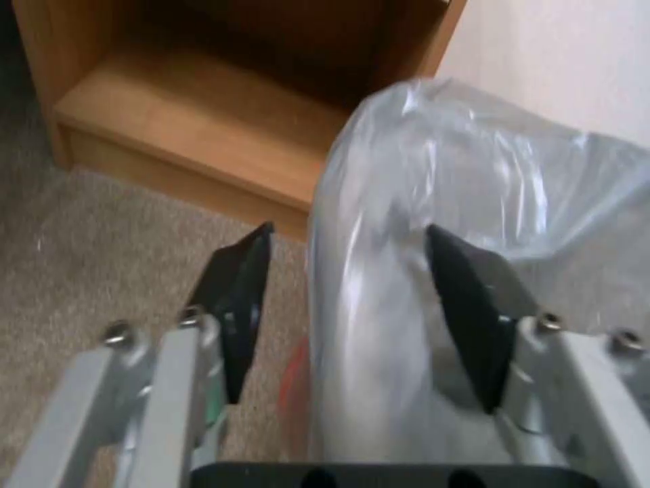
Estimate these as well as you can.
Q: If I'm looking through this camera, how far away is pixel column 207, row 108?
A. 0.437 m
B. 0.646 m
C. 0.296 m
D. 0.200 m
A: A
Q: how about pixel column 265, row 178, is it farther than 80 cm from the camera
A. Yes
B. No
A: B
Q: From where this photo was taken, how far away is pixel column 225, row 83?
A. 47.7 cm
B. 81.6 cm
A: A
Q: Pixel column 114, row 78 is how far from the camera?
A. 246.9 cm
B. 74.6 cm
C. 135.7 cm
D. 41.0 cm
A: D
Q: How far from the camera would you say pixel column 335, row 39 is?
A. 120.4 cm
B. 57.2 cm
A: B
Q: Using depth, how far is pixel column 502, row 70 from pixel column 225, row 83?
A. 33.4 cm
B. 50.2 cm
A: B
